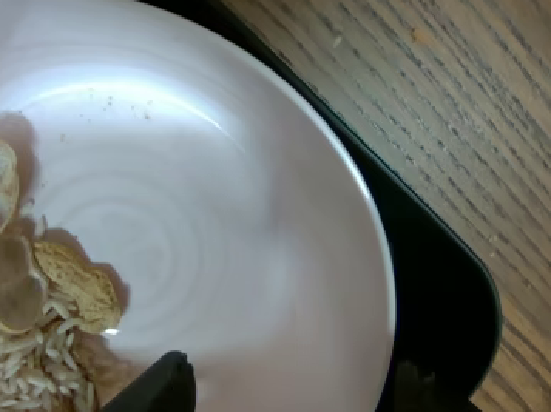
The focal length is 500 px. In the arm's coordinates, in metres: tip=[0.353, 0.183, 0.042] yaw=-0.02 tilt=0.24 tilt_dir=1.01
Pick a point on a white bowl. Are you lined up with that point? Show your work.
White bowl: at (190, 168)
Where the gripper would land: (274, 293)
Gap right in the image ≈ -0.021 m
Gap up in the image ≈ 0.033 m
Image right, in the arm's axes = (cos(yaw), sin(yaw)) = (cos(-0.02), sin(-0.02)) = (1.000, -0.020)
Image up, in the arm's axes = (-sin(yaw), cos(yaw)) = (0.020, 1.000)
Move = gap right * image right + gap up * image up = -0.021 * (1.000, -0.020) + 0.033 * (0.020, 1.000) = (-0.020, 0.033) m
New position = tip + move = (0.353, 0.183) + (-0.020, 0.033) = (0.333, 0.216) m
Length of the move = sqrt((-0.020)^2 + 0.033^2) = 0.039 m
Lined up (within 0.02 m)? 0.039 >= 0.02, so no
